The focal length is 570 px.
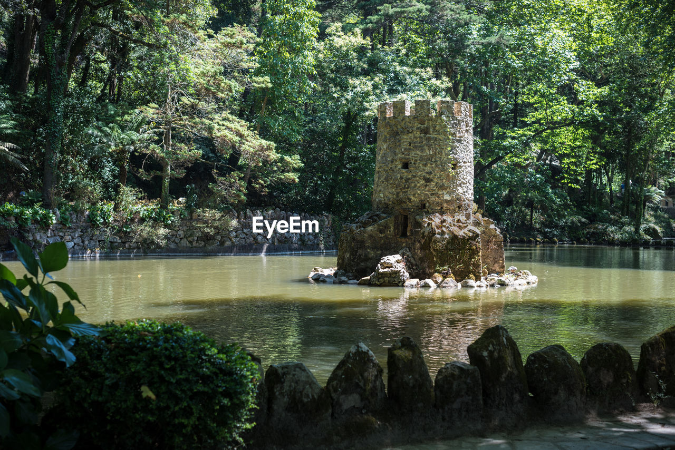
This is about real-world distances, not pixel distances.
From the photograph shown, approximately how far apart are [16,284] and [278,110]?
27.3 meters

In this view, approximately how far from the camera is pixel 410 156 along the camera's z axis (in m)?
16.7

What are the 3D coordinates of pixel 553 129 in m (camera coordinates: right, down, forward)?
(12.64, -5.60, 33.41)

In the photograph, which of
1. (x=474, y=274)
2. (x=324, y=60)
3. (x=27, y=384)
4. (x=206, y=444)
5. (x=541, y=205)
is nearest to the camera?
(x=27, y=384)

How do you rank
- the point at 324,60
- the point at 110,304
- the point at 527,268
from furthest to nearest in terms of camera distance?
1. the point at 324,60
2. the point at 527,268
3. the point at 110,304

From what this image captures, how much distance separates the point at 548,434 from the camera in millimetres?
4109

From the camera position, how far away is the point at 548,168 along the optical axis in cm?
4247

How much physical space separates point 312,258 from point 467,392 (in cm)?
2031

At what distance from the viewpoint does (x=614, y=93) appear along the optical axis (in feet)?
114

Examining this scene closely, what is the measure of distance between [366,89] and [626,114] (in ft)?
58.7

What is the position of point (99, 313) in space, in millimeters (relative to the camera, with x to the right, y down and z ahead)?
(-4000, 1484, 9586)

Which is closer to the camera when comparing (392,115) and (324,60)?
(392,115)

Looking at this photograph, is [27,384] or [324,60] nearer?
[27,384]

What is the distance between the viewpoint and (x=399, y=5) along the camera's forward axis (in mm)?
32844

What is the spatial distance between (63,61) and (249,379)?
2383 cm

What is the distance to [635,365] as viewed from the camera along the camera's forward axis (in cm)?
613

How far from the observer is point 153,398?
10.2ft

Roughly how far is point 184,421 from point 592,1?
40351 millimetres

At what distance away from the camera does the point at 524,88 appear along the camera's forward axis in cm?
3309

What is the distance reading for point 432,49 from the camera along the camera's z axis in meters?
33.0

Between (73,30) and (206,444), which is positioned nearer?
(206,444)

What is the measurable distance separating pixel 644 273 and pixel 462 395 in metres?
16.4

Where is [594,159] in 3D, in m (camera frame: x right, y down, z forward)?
(16.50, -4.22, 36.69)
